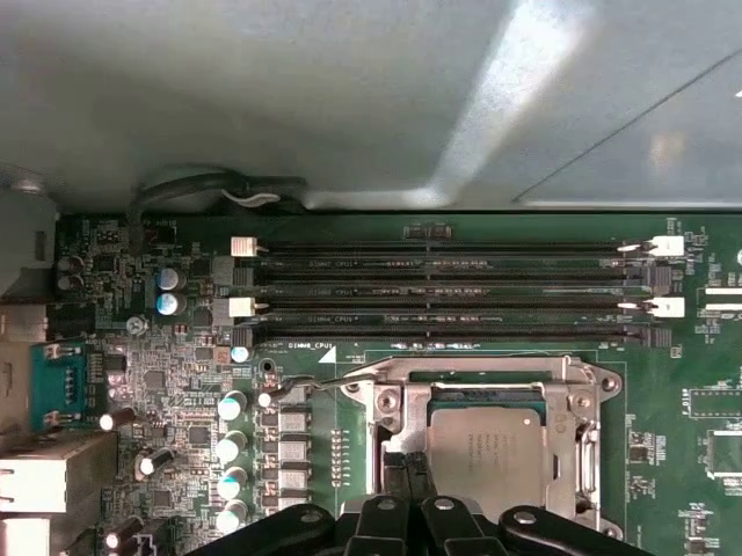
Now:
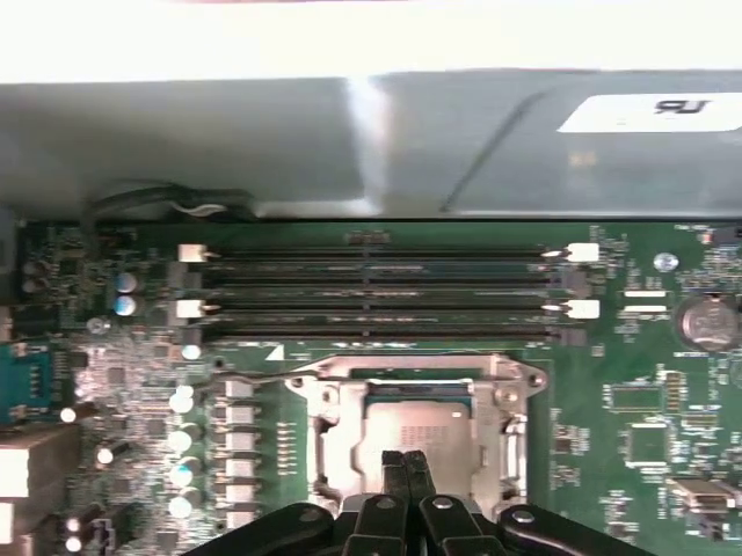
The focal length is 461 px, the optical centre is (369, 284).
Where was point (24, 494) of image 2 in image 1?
[62, 508]
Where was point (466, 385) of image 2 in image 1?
[536, 389]
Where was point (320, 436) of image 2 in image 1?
[378, 444]
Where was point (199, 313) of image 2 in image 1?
[251, 311]
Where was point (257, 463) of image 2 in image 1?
[309, 474]
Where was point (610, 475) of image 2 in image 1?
[689, 486]
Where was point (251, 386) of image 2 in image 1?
[302, 391]
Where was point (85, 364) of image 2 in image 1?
[122, 367]
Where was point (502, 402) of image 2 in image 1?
[576, 408]
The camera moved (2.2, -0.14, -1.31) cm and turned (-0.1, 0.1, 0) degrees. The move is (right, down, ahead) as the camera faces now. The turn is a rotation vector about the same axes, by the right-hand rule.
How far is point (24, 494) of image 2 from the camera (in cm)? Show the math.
Match in image 1: (62, 508)
Lens distortion: small
Corrected for the turn = (62, 508) rotated by (0.1, -0.1, 0) degrees = (61, 507)
Disparity in x = 61 - 24 = 37 px
Pixels from centre = 61 - 369 = -308 px
Depth = (focal length * move right - pixels from centre * move ahead) / disparity = (461 * 2.2 - (-308) * (-1.31)) / 37 = (1014.2 - 403.48) / 37 = 610.72 / 37 = 16.5 cm
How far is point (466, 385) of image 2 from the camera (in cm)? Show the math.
Match in image 1: (536, 389)
Lens distortion: small
Corrected for the turn = (536, 389) rotated by (0.1, -0.1, 0) degrees = (535, 388)
Disparity in x = 535 - 466 = 69 px
Pixels from centre = 535 - 369 = 166 px
Depth = (focal length * move right - pixels from centre * move ahead) / disparity = (461 * 2.2 - 166 * (-1.31)) / 69 = (1014.2 - (-217.46)) / 69 = 1231.66 / 69 = 17.9 cm
